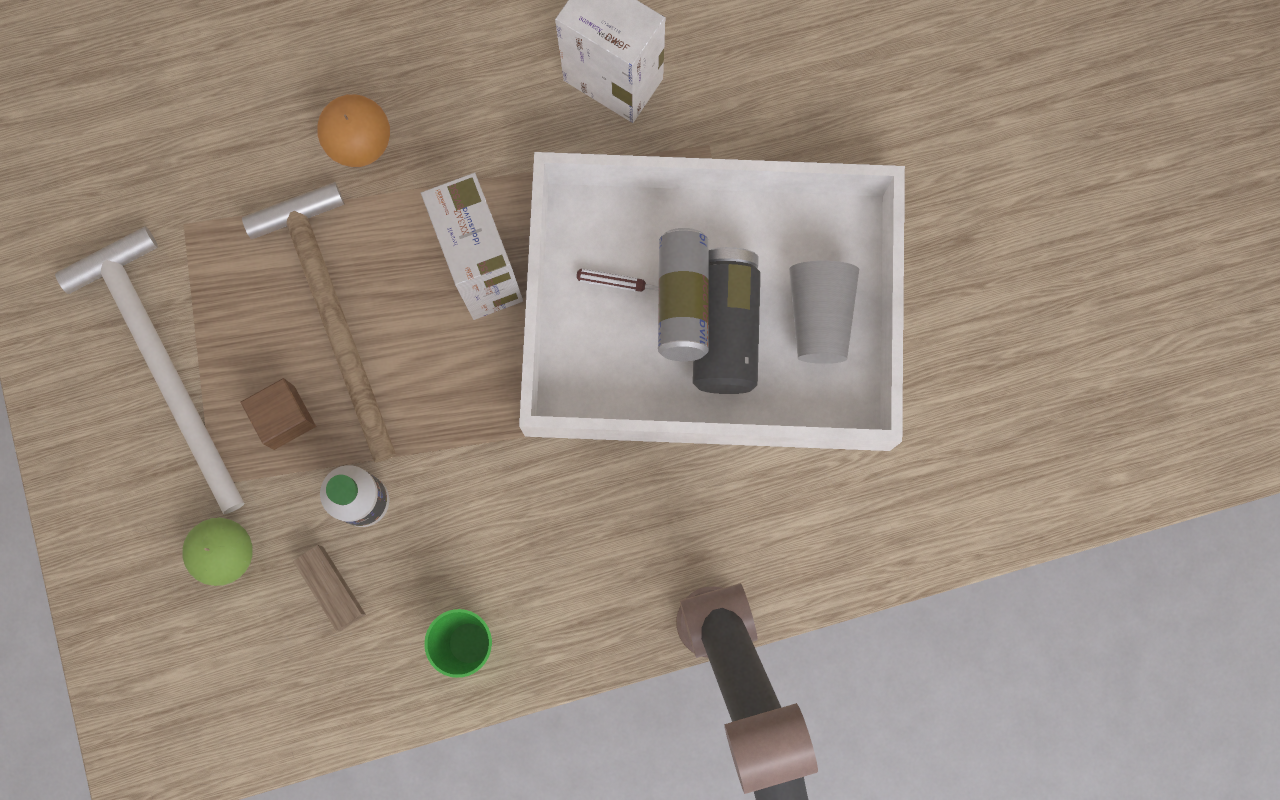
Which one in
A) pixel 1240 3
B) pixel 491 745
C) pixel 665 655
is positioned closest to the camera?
pixel 665 655

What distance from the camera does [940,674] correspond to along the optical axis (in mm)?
2211

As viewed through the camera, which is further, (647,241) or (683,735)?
(683,735)

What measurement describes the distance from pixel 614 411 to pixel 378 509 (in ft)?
0.903

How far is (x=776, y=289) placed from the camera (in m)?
1.587

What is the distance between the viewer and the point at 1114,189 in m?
1.611

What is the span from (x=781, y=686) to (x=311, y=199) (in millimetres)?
1086

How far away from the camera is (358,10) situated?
5.408ft

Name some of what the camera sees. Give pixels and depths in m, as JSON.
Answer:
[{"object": "screwdriver", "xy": [613, 280], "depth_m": 1.573}, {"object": "box", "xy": [472, 246], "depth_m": 1.434}]

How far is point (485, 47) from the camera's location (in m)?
1.641

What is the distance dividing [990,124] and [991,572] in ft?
1.668

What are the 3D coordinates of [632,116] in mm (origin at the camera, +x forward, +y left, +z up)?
(1604, 8, 319)

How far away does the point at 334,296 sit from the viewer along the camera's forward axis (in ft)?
5.147

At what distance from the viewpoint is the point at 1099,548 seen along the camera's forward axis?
7.360ft

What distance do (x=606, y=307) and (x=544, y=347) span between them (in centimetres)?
8.2

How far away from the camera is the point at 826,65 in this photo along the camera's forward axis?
1.637m

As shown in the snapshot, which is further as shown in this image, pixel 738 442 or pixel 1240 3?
pixel 1240 3

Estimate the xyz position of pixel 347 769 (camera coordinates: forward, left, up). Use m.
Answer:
(2.187, 0.449, -0.568)
